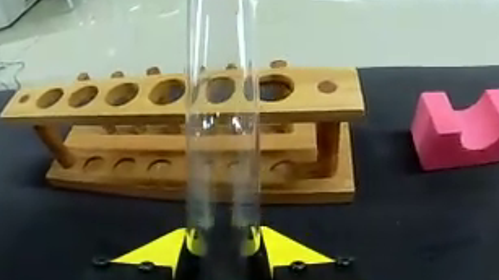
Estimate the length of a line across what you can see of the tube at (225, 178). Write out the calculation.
True size ≈ 2.0 cm
Edge pixels: (186, 179), (258, 178)
Size in pixels = √((258 - 186)² + (179 - 178)²) = 72 px
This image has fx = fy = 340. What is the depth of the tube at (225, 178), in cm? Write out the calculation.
Distance from the camera = focal length · true size / size in pixels = 340 · 2.0 / 72 = 9.4 cm
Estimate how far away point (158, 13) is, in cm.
240.6
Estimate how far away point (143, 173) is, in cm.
24.4
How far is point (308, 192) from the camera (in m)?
0.21
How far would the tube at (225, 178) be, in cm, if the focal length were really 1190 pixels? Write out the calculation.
Distance from the camera = focal length · true size / size in pixels = 1190 · 2.0 / 72 = 33.1 cm
